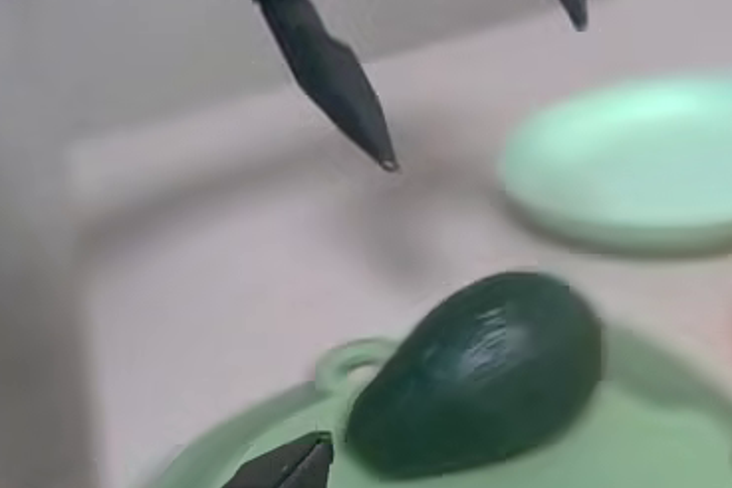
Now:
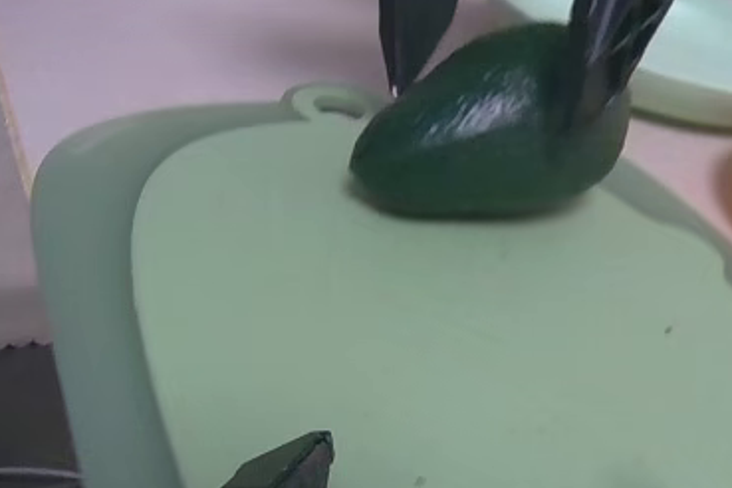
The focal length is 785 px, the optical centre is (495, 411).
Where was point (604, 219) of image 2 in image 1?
[608, 425]
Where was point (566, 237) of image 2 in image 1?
[568, 456]
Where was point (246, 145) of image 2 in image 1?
[280, 445]
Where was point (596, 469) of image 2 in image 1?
out of view
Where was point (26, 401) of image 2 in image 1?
out of view
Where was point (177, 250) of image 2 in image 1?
out of view
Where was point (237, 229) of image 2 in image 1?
out of view
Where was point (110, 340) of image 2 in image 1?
out of view
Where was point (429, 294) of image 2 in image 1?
out of view
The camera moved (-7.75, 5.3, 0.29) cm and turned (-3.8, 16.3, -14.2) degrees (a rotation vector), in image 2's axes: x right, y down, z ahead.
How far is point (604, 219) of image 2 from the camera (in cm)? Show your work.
Same point in image 1: (608, 425)
Lens distortion: small
With the camera's turn undone = (608, 425) rotated by (3.8, -16.3, 14.2) degrees = (385, 373)
Parallax in x = 385 - 604 = -219 px
Pixels from centre = 385 - 495 = -110 px
Depth = (focal length * move right - pixels from centre * move ahead) / parallax = (785 * (-7.75) - (-110) * 0.29) / (-219) = (-6083.75 - (-31.9)) / (-219) = -6051.85 / (-219) = 27.6 cm
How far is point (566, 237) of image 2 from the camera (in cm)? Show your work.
Same point in image 1: (568, 456)
Lens distortion: small
With the camera's turn undone = (568, 456) rotated by (3.8, -16.3, 14.2) degrees = (338, 393)
Parallax in x = 338 - 566 = -228 px
Pixels from centre = 338 - 495 = -157 px
Depth = (focal length * move right - pixels from centre * move ahead) / parallax = (785 * (-7.75) - (-157) * 0.29) / (-228) = (-6083.75 - (-45.53)) / (-228) = -6038.22 / (-228) = 26.5 cm
